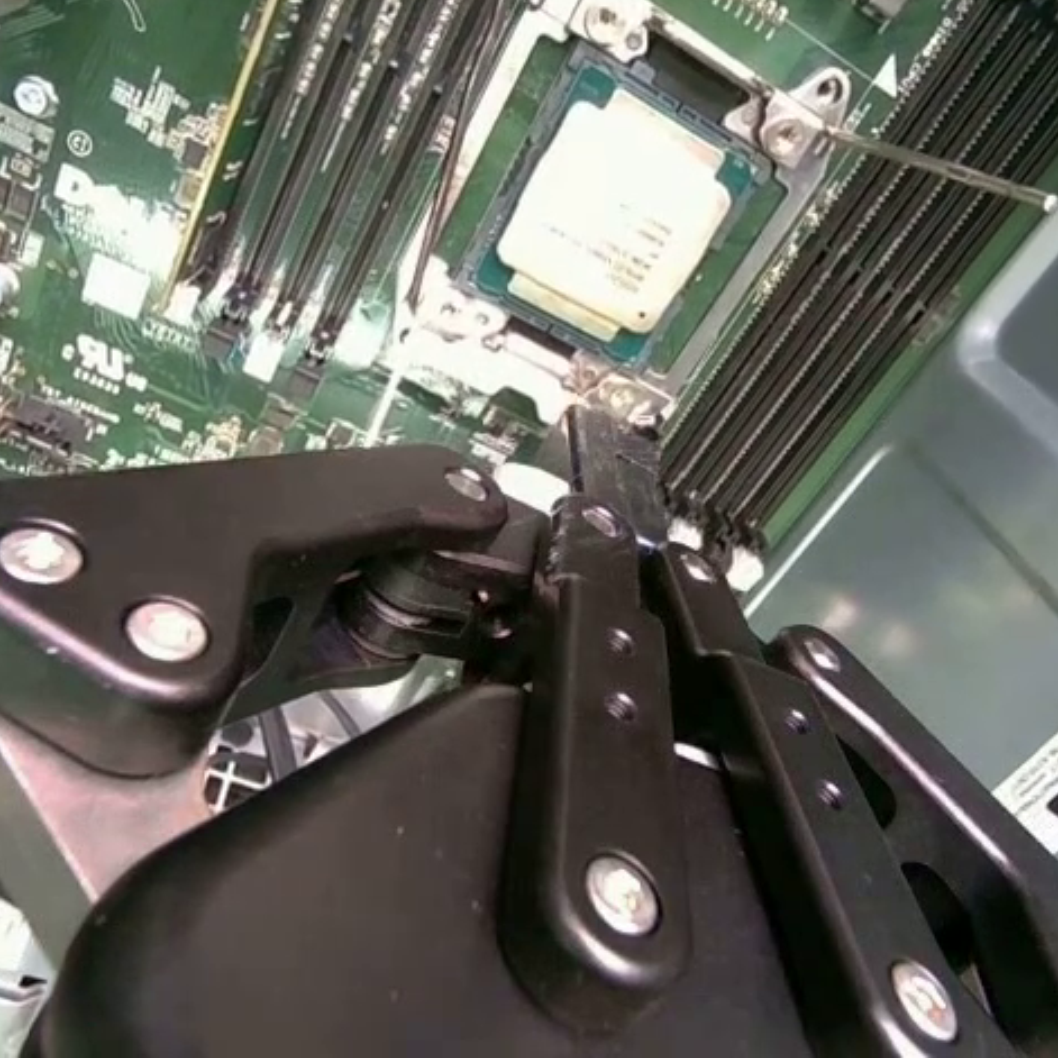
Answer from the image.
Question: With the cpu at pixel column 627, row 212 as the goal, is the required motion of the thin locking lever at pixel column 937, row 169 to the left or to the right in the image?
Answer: left

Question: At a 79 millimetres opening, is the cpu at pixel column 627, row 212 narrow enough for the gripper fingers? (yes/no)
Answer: yes

